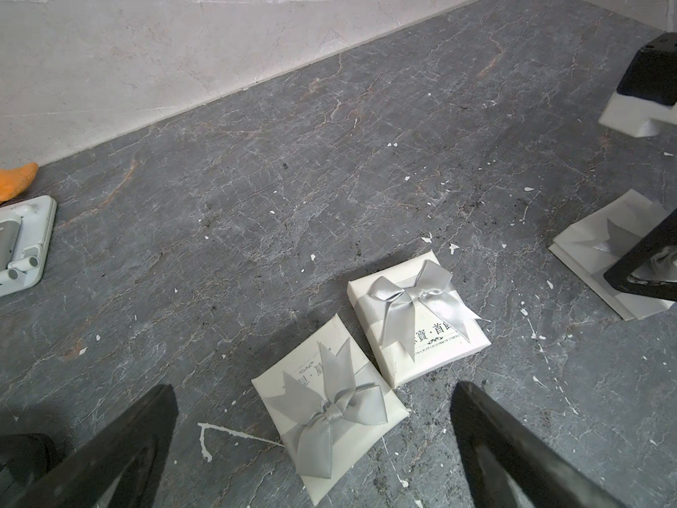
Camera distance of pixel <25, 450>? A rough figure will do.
Approx. 17 centimeters.
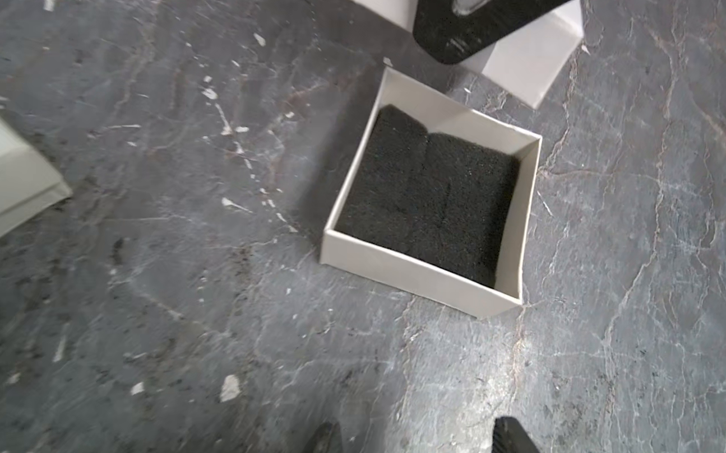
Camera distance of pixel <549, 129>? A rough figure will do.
Approx. 20 centimeters.
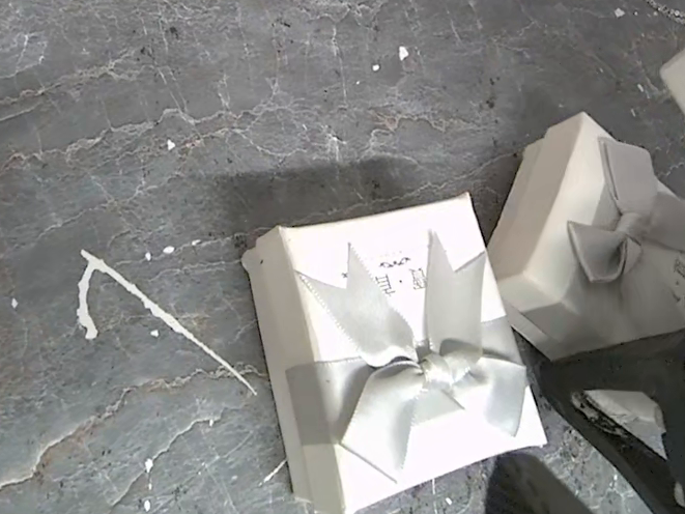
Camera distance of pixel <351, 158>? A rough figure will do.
Approx. 27 centimeters.
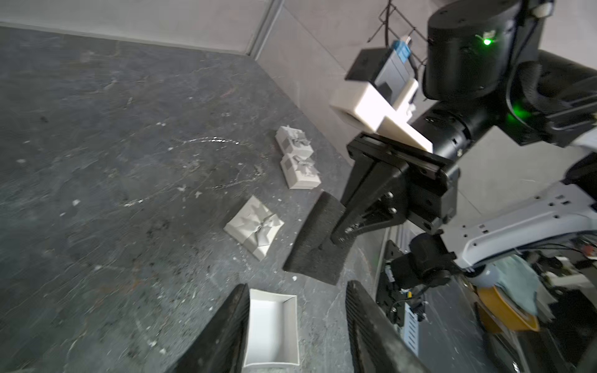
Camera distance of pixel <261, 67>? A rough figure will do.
Approx. 75 centimeters.
